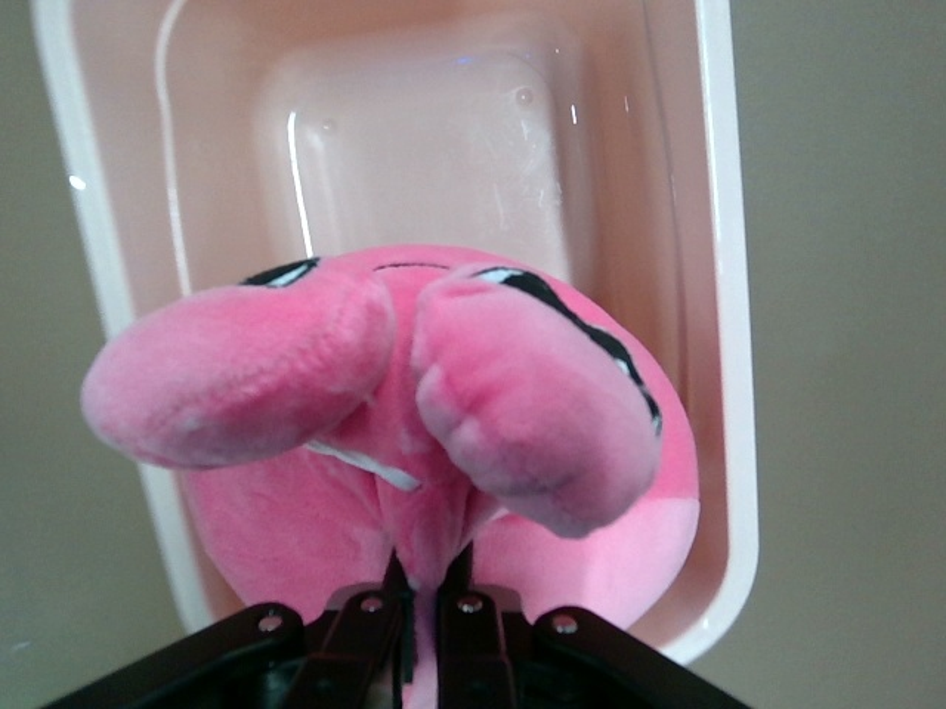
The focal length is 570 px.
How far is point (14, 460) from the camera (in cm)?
37.7
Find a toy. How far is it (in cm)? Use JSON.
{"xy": [416, 402], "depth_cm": 14.0}
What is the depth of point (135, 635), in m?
0.398
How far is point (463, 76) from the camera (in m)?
0.325
